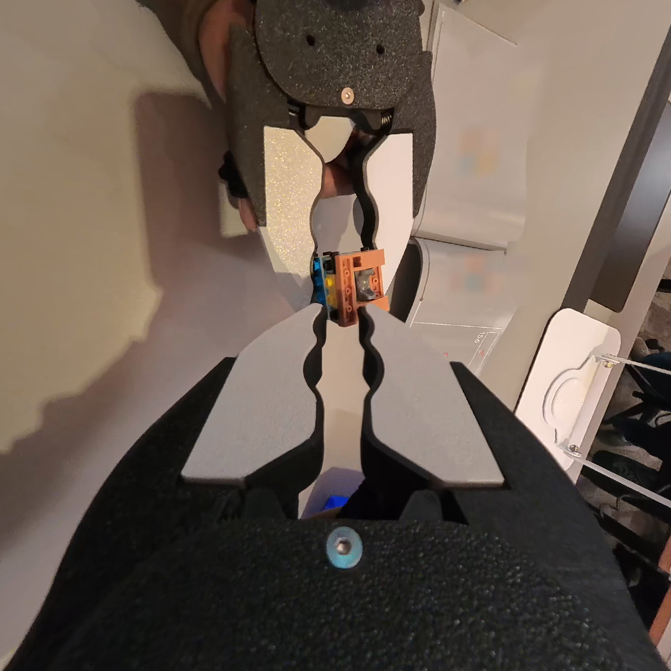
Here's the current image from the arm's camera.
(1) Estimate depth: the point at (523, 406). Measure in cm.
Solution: about 39.8 cm
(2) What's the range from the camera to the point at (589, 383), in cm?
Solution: about 43.0 cm
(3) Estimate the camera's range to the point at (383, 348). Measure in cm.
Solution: about 10.0 cm
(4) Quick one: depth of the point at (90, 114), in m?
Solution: about 0.193 m
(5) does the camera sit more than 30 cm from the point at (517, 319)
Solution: yes
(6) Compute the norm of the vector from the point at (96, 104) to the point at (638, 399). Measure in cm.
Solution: about 291.8 cm
